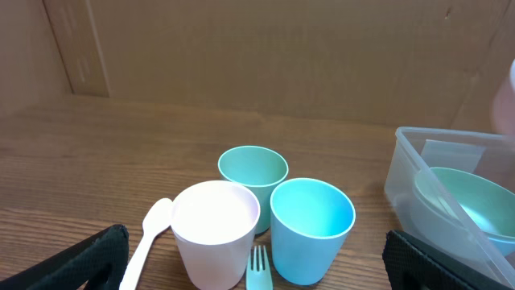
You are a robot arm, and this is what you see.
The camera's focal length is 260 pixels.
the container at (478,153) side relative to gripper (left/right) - right
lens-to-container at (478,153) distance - 357 millimetres
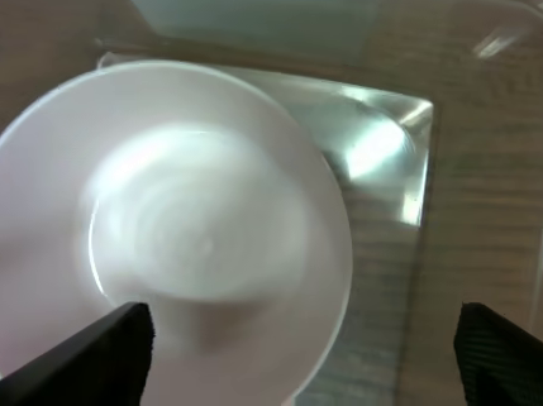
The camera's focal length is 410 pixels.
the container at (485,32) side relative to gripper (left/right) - right
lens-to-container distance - 189 millimetres
